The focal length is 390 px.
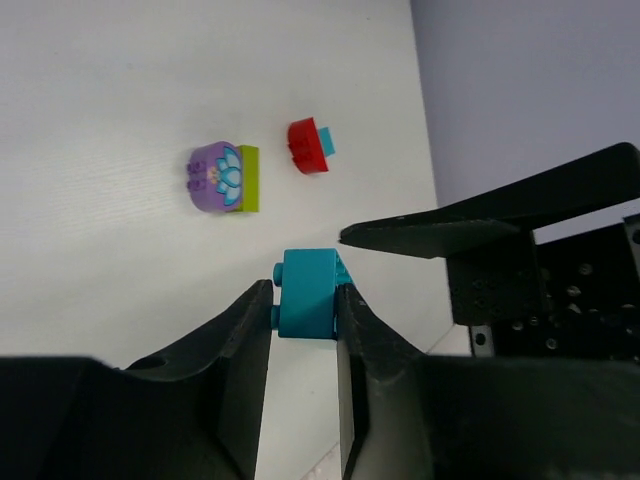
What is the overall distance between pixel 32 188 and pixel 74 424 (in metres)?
0.307

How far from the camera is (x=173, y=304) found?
35.4 cm

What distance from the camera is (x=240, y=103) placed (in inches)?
15.68

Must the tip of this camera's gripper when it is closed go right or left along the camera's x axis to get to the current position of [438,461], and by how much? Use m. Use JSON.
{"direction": "right", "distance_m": 0.016}

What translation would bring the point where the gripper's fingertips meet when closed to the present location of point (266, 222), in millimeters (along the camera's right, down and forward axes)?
(-48, -42, 277)

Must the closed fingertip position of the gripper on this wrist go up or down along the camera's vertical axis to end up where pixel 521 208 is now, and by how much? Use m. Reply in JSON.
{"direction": "up", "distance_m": 0.033}

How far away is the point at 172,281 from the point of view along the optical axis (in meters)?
0.352

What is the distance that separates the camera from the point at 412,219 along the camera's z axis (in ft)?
0.552

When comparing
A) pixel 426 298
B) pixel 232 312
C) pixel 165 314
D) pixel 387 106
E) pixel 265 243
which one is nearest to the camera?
pixel 232 312

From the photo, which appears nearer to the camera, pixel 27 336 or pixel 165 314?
pixel 27 336

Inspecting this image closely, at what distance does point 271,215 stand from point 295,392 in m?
0.212

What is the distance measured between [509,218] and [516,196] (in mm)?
10

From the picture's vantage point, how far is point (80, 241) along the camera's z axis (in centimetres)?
29.8

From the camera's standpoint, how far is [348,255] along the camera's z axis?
20.76 inches

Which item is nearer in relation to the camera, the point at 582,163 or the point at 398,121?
the point at 582,163

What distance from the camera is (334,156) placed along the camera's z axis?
1.643 feet

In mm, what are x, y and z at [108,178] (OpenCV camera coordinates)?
(-166, -54, 311)

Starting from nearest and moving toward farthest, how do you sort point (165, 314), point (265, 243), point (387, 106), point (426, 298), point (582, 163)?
point (582, 163) < point (165, 314) < point (265, 243) < point (387, 106) < point (426, 298)

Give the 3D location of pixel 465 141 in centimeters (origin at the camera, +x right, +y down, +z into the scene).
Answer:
(25.9, -18.1, 67.5)

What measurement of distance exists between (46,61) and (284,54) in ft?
0.784

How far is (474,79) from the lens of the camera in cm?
63.3

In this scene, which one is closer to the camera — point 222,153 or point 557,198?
point 557,198

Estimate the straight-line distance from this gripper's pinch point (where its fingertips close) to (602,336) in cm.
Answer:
12.9

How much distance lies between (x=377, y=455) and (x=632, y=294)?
161 mm

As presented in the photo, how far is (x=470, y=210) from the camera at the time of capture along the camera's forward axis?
16.7 cm

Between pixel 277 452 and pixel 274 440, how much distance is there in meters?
0.016

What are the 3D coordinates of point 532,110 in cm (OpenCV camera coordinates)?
(33.2, -20.8, 59.4)
